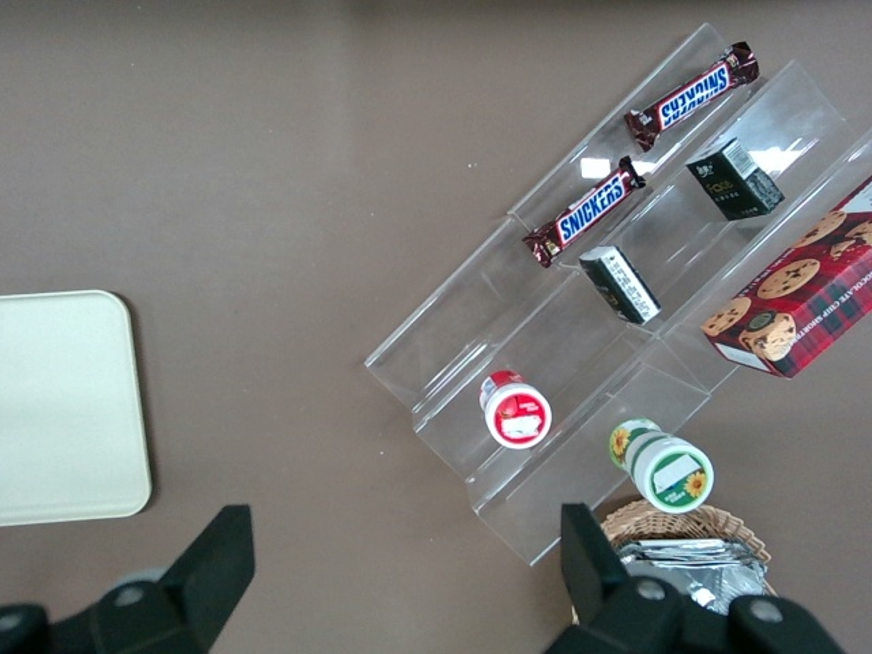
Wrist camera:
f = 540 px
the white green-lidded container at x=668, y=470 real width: 1.9 inches.
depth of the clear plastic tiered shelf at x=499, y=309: 24.0 inches.
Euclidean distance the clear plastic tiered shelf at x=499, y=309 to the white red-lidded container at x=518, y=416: 8.8 inches.
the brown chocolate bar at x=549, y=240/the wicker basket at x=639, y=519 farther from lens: The wicker basket.
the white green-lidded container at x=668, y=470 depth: 15.3 inches.
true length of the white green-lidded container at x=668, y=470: 3.4 inches.
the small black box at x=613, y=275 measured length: 3.0 inches.
